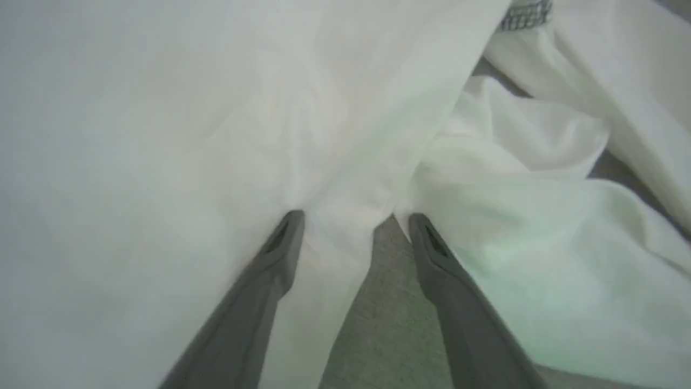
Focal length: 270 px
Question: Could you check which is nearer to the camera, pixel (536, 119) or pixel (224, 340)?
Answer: Of pixel (536, 119) and pixel (224, 340), the one in front from the camera's view is pixel (224, 340).

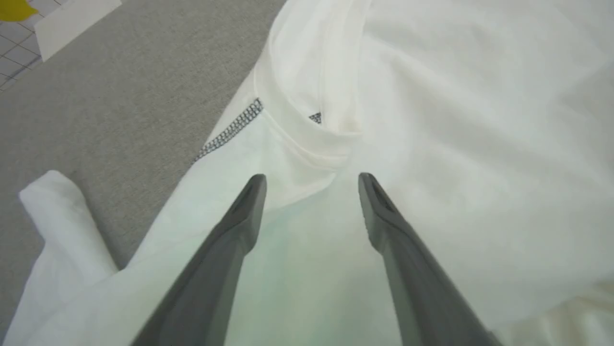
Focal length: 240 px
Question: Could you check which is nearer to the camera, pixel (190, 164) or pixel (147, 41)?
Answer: Of pixel (190, 164) and pixel (147, 41), the one in front from the camera's view is pixel (190, 164).

